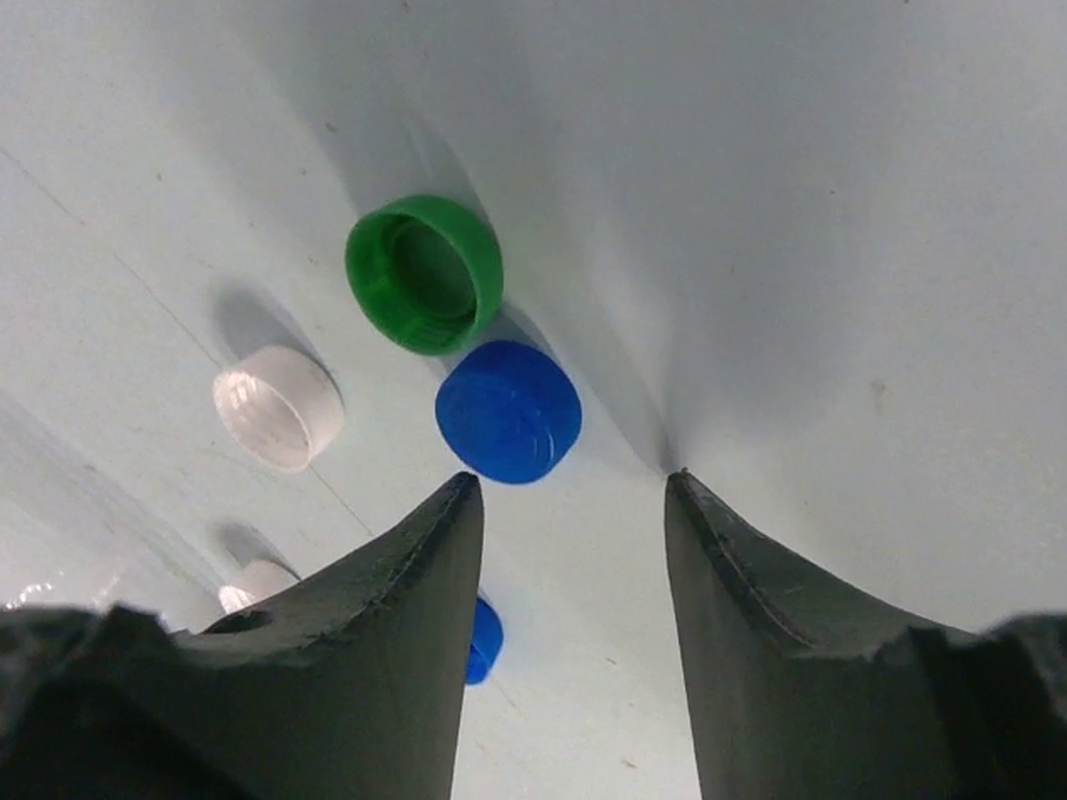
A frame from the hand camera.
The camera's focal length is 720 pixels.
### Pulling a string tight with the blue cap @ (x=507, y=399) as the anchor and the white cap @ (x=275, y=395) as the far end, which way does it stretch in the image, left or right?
left

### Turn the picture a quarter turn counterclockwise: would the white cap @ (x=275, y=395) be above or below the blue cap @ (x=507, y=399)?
below

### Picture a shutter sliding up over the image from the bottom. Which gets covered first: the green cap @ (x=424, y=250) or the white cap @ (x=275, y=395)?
the white cap

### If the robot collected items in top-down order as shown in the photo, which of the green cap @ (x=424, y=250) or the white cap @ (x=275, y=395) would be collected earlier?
the green cap

